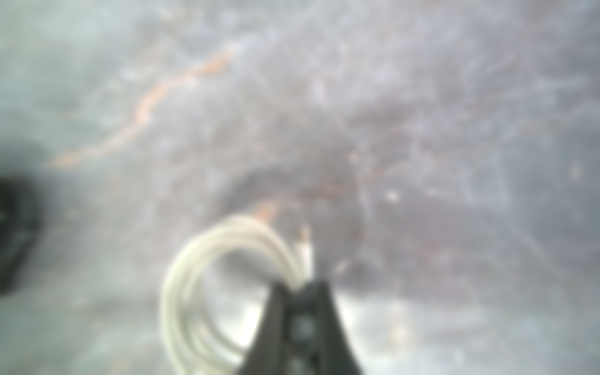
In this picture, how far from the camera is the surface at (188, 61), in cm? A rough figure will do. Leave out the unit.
15
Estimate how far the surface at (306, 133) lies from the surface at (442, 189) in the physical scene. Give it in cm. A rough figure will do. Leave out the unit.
8
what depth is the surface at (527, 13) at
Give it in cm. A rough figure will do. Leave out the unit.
11
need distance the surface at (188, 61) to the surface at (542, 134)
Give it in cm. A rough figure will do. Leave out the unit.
21
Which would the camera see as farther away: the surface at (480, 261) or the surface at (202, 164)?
surface at (202, 164)
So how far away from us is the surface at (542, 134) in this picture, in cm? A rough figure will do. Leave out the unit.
11
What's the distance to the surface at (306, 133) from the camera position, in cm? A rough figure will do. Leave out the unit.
13
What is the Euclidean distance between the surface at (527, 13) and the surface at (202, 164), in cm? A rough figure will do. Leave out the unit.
20
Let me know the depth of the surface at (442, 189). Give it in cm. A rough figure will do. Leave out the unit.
11
